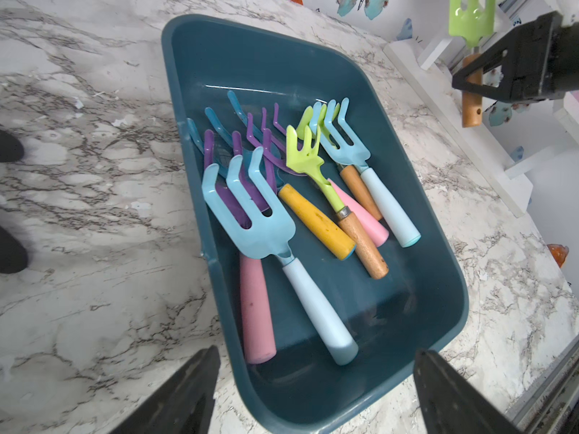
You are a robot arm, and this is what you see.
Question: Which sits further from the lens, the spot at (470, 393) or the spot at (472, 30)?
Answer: the spot at (472, 30)

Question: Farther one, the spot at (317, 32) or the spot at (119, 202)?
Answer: the spot at (317, 32)

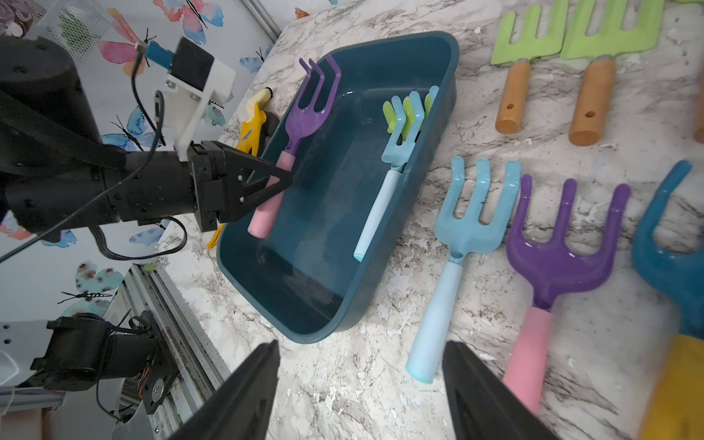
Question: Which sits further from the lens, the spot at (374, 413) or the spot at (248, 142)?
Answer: the spot at (248, 142)

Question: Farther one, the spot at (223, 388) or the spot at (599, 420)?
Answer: the spot at (599, 420)

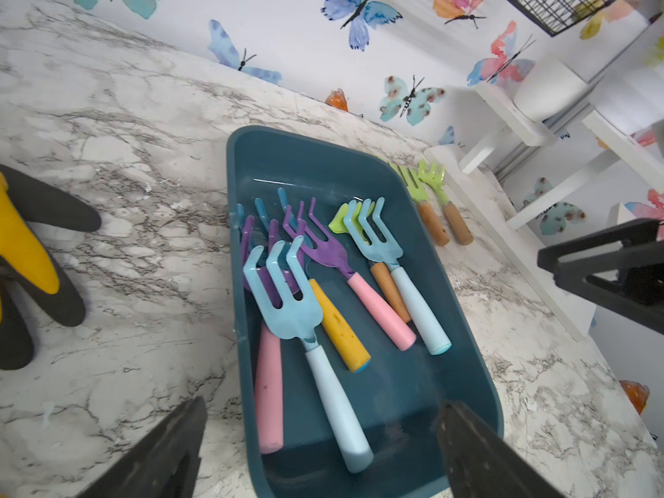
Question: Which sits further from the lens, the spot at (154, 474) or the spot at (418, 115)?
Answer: the spot at (418, 115)

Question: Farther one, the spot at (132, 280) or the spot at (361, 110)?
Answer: the spot at (361, 110)

